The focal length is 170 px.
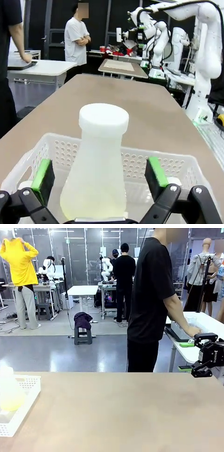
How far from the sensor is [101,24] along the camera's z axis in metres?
4.212

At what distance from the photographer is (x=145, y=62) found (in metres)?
2.760

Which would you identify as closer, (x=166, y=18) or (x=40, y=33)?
(x=166, y=18)

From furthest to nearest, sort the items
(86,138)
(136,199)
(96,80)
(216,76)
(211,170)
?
(96,80), (216,76), (211,170), (136,199), (86,138)

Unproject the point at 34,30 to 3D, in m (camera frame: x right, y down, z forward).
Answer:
(-2.362, -2.563, 4.420)

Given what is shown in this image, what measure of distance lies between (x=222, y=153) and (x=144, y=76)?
1.440 m

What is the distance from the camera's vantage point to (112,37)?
14.291 ft

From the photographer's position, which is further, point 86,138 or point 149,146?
point 149,146

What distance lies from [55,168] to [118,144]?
20.2cm

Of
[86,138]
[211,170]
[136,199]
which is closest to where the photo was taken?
[86,138]

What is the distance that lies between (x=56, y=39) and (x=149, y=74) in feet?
11.882

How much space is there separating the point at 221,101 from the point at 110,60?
6.491 ft

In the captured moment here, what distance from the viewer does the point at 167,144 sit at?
0.462 metres

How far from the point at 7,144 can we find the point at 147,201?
330 mm

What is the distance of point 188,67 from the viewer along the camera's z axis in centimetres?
458.4

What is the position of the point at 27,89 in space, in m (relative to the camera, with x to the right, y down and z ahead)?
(-1.758, -0.481, 3.198)

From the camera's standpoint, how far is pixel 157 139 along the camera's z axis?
476 mm

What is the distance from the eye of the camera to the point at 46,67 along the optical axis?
4.064 ft

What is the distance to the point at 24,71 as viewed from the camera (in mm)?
1078

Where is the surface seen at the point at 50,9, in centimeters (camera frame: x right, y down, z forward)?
(-178.0, -305.2, 414.6)

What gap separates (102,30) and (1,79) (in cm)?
404.0

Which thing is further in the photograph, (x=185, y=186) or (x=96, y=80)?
(x=96, y=80)

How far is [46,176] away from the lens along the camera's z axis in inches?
4.49
